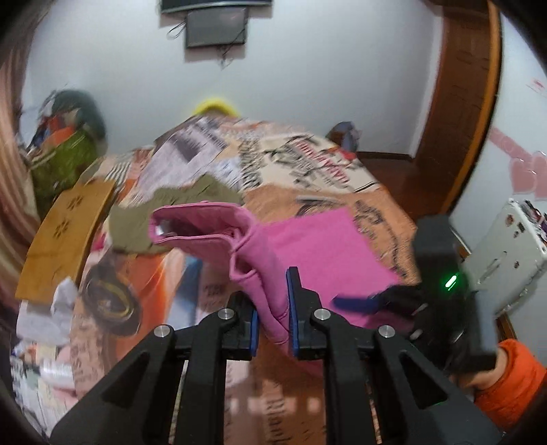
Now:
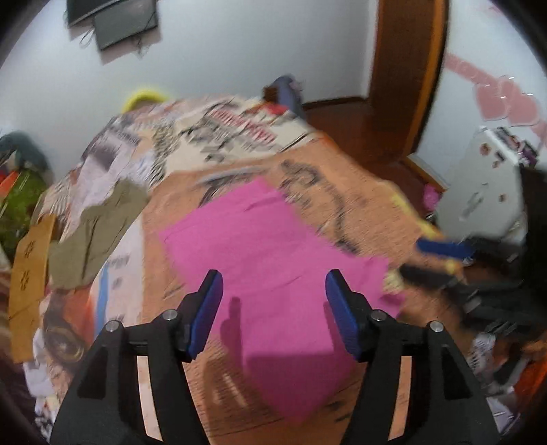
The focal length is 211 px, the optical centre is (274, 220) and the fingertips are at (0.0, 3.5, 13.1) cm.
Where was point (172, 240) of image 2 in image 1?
[272, 238]
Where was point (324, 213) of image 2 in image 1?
[384, 245]
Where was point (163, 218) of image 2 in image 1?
[263, 218]
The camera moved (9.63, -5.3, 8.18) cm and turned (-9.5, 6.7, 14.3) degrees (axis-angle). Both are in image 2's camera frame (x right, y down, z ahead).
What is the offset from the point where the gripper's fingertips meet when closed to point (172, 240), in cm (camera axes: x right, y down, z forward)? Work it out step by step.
Match in image 1: (272, 238)
Lens distortion: too large to triangulate
Estimated depth: about 25.1 cm
Right of the camera: about -13.3 cm
Down from the camera: about 2.5 cm
From the fingertips = (right, down, depth) - fingertips = (-13.3, 2.5, 25.1) - (0.0, 3.5, 13.1) = (-13.3, -1.0, 12.0) cm
Would closing now pinch that exact spot? no
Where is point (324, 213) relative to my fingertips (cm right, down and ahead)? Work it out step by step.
Match in image 1: (384, 245)
Lens distortion: too large to triangulate
Estimated depth: about 31.9 cm
Right of the camera: about 7.7 cm
Down from the camera: about -1.2 cm
From the fingertips = (right, down, depth) - fingertips = (7.7, -1.2, 31.9) - (0.0, 3.5, 13.1) = (7.7, -4.7, 18.8) cm
Would closing now pinch that exact spot? no
